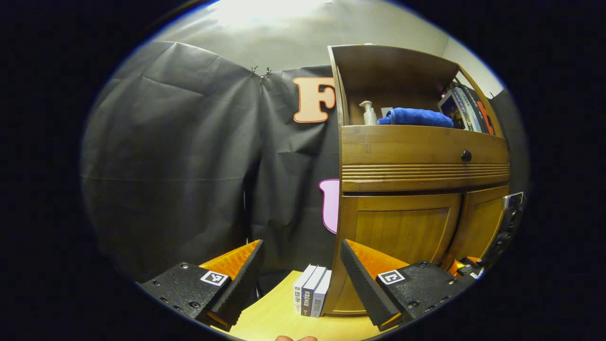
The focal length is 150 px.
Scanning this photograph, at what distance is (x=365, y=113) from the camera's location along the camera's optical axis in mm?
464

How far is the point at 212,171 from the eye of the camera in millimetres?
454

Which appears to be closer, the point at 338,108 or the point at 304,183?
the point at 338,108

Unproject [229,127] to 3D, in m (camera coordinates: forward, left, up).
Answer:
(0.537, 0.297, 0.202)

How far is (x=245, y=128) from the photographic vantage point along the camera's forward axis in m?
0.602

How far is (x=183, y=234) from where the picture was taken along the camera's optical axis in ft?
1.079

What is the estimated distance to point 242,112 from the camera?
1.967 feet

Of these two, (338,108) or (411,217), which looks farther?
(338,108)

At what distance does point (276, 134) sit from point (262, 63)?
630 mm

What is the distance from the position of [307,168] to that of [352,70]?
52.4 centimetres

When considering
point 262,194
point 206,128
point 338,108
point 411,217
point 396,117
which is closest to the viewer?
point 411,217

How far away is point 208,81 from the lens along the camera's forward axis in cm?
42.8

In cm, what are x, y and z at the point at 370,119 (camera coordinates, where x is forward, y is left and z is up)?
(45.8, -23.1, 20.4)

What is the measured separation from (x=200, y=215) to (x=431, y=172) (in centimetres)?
63.0

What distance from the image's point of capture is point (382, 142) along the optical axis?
0.833 ft

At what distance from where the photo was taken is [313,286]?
31.9 cm

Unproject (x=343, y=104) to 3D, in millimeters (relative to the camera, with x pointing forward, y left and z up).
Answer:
(333, -98, 190)

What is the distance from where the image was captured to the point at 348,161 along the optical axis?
0.912 feet

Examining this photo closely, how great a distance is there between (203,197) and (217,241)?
0.188m

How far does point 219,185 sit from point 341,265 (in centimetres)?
46.4

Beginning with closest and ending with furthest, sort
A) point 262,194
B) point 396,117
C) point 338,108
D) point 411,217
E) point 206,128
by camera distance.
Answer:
point 411,217, point 396,117, point 338,108, point 206,128, point 262,194

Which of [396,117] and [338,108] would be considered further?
[338,108]

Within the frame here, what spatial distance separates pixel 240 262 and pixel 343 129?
0.961ft
